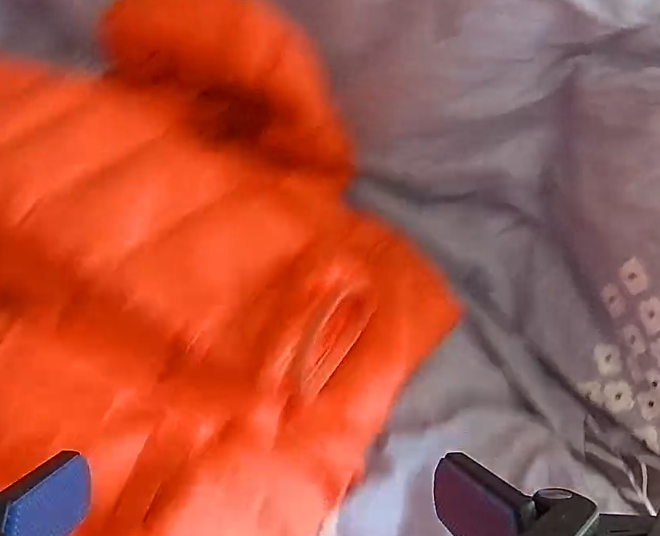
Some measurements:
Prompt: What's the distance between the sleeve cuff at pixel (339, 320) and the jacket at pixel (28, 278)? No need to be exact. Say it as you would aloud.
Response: seven inches

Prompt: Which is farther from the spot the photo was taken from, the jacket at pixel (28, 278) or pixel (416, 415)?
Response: pixel (416, 415)

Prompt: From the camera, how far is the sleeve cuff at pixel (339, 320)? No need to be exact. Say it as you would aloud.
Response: fourteen inches

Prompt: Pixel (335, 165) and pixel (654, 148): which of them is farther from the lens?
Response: pixel (335, 165)

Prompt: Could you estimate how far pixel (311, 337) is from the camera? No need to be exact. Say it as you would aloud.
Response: thirteen inches

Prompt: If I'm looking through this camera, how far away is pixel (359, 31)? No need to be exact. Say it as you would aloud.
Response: fifteen inches

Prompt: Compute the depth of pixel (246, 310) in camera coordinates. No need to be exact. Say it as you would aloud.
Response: thirteen inches

